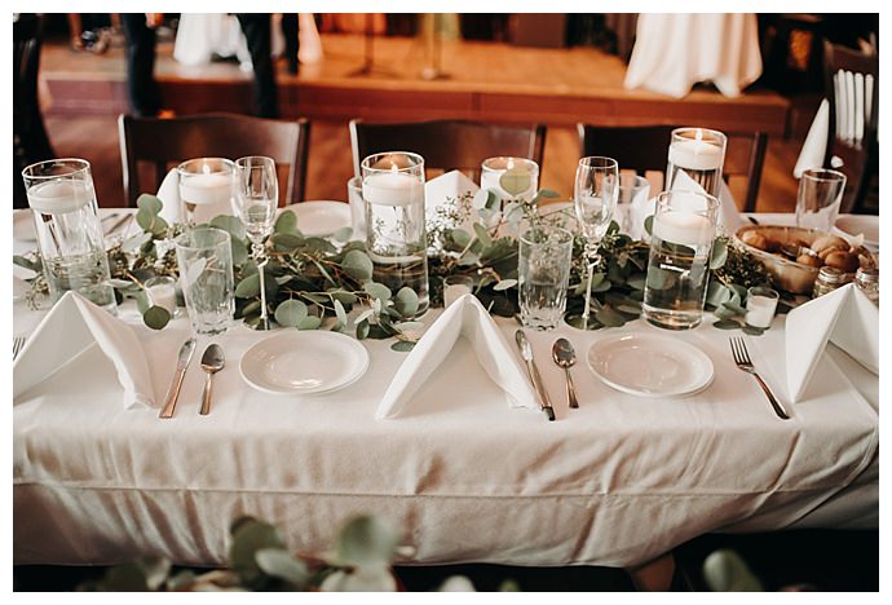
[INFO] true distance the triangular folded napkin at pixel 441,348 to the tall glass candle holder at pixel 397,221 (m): 0.22
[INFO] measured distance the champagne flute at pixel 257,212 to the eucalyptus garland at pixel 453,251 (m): 0.29
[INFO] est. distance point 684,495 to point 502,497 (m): 0.22
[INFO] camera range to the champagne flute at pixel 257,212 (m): 1.66
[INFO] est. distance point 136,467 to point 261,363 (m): 0.21
